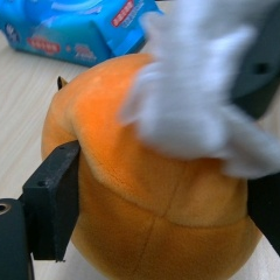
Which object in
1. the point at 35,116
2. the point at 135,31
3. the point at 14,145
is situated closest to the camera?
the point at 14,145

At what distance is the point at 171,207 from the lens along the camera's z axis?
7.7cm

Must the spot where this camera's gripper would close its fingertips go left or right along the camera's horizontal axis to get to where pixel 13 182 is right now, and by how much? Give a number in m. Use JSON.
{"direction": "left", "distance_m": 0.119}

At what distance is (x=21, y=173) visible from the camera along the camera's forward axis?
0.22 metres

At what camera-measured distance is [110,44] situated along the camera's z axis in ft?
0.92

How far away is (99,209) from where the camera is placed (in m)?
0.08

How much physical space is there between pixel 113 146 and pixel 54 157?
19 millimetres

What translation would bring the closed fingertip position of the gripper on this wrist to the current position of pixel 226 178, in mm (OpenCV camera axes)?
(17, 4, -36)

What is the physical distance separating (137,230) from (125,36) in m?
0.26

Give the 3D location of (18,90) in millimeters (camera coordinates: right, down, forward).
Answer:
(-150, -61, 311)

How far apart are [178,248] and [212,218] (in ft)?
0.05

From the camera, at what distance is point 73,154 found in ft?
0.27

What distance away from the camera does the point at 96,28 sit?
268mm

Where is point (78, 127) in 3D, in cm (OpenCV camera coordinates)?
(-2.0, -0.4, 8.5)

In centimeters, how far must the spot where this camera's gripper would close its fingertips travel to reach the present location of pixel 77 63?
25.1

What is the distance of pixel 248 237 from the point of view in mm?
87

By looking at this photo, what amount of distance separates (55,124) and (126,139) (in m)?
0.04

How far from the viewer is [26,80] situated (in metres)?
0.32

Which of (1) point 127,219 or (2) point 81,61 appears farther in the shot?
(2) point 81,61

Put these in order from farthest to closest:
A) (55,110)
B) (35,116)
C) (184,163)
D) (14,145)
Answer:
(35,116) > (14,145) > (55,110) > (184,163)

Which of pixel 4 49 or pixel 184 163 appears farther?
pixel 4 49

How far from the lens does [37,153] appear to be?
0.774 ft

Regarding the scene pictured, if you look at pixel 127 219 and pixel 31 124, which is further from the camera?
pixel 31 124

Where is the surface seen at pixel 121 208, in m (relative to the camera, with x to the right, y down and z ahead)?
(-0.006, 0.021, 0.080)

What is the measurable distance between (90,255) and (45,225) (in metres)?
0.03

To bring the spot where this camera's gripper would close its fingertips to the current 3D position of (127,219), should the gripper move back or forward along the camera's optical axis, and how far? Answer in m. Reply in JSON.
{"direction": "back", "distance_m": 0.034}

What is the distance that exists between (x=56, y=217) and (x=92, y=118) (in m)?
0.03
